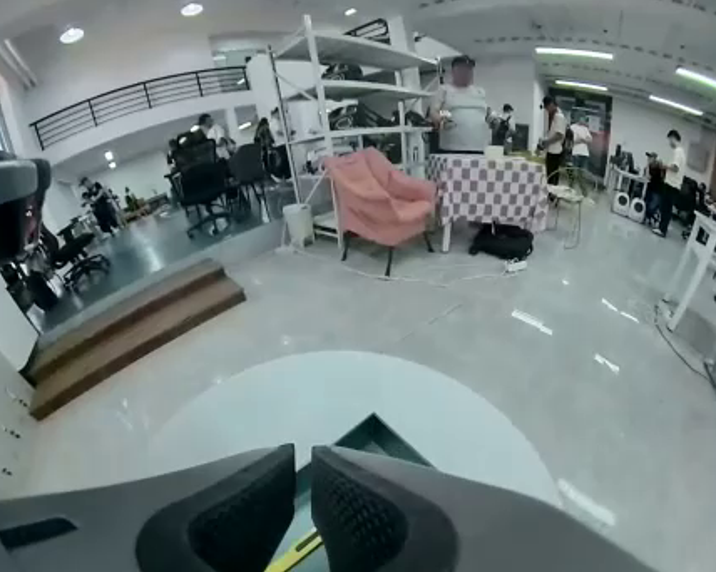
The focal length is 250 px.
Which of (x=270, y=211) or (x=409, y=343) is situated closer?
(x=409, y=343)

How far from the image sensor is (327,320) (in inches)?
64.79

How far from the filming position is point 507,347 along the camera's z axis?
55.21 inches

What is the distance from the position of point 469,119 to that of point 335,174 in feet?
4.90

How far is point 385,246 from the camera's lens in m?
2.59

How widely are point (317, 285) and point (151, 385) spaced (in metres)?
1.40

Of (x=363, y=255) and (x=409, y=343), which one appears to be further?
(x=363, y=255)

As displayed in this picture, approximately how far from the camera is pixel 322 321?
1.64m

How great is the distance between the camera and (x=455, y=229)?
9.527 feet

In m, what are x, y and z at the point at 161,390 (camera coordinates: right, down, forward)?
(-1.135, 0.595, 1.114)

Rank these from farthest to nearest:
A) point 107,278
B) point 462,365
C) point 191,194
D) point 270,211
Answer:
point 270,211 → point 191,194 → point 107,278 → point 462,365

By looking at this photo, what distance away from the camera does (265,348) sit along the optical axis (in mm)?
1425

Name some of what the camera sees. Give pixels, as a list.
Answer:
- box (373, 439)
- knife (283, 557)

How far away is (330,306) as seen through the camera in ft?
5.82

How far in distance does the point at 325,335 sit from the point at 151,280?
165.0 centimetres

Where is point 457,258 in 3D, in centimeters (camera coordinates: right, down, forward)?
(90.1, -25.8, 231.3)

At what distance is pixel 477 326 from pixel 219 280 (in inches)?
77.73

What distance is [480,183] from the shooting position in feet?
6.65
